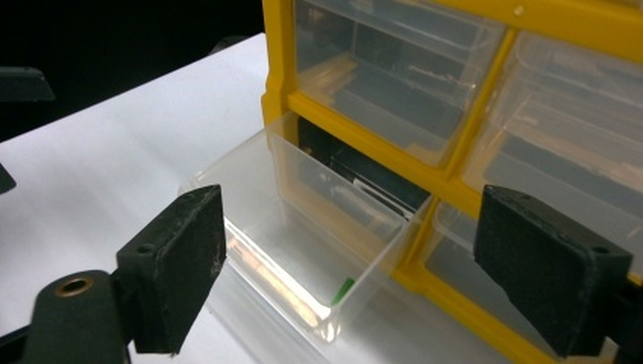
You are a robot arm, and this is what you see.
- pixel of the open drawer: [304, 228]
